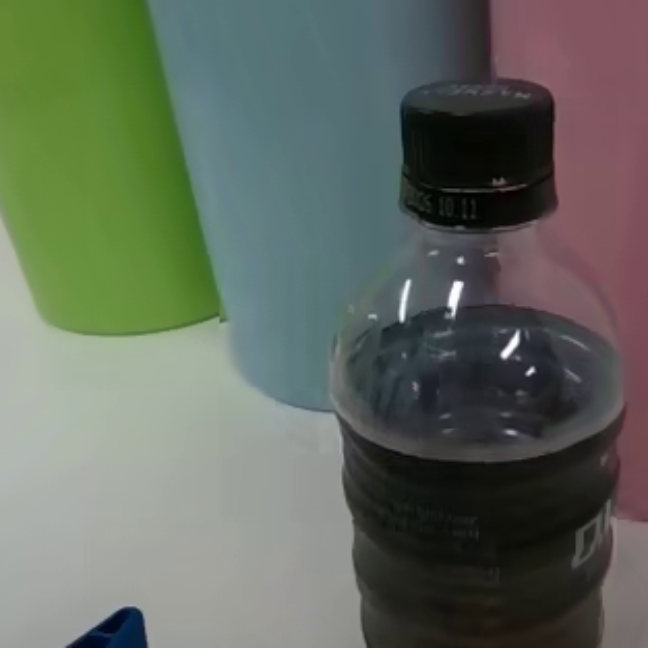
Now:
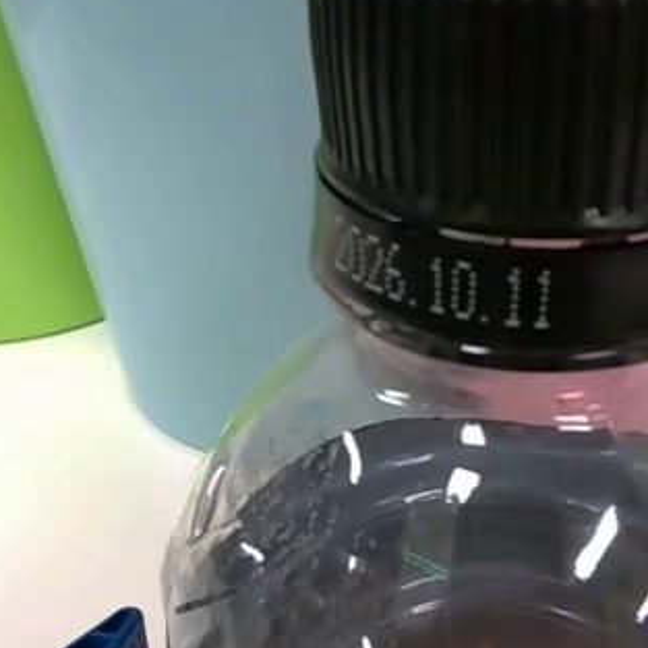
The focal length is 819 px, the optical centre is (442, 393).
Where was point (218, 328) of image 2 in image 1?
[312, 308]
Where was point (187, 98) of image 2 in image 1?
[301, 149]
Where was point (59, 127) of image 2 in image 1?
[209, 169]
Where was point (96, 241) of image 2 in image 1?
[227, 248]
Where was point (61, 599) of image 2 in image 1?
[202, 495]
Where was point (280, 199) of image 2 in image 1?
[360, 216]
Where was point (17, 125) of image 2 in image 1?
[162, 169]
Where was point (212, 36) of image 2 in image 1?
[320, 109]
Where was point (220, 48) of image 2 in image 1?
[325, 117]
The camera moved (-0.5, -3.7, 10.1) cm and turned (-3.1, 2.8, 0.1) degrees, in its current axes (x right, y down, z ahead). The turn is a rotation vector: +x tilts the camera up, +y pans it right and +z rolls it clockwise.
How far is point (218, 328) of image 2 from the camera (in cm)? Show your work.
Match in image 1: (312, 308)
Lens distortion: small
Without the rotation = (312, 308) rotated by (3.1, -2.8, -0.1) degrees = (269, 262)
Parallax in y = 262 - 328 = -66 px
Pixels from centre = 262 - 393 = -131 px
Depth = (focal length × move down - pixels from centre × move ahead) / parallax = (819 × (-3.7) - (-131) × 10.1) / (-66) = (-3030.3 - (-1323.1)) / (-66) = -1707.2 / (-66) = 25.9 cm
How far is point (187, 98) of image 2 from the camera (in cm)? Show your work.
Match in image 1: (301, 149)
Lens distortion: small
Without the rotation = (301, 149) rotated by (3.1, -2.8, -0.1) degrees = (256, 98)
Parallax in x = 256 - 187 = 69 px
Pixels from centre = 256 - 442 = -186 px
Depth = (focal length × move right - pixels from centre × move ahead) / parallax = (819 × (-0.5) - (-186) × 10.1) / 69 = (-409.5 - (-1878.6)) / 69 = 1469.1 / 69 = 21.3 cm
